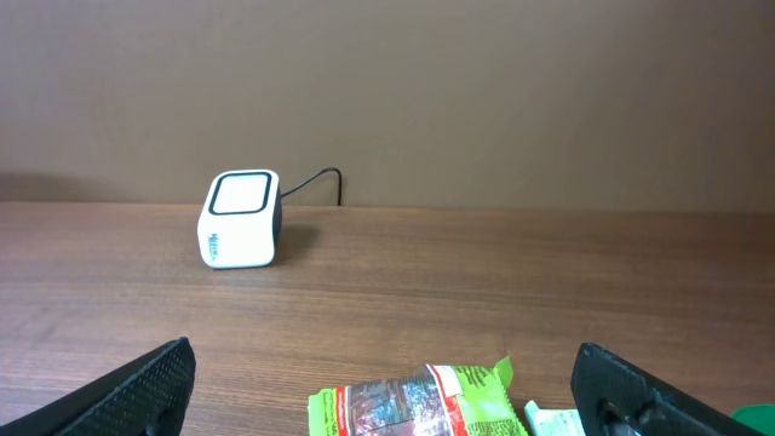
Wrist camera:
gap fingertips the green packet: 169 millimetres
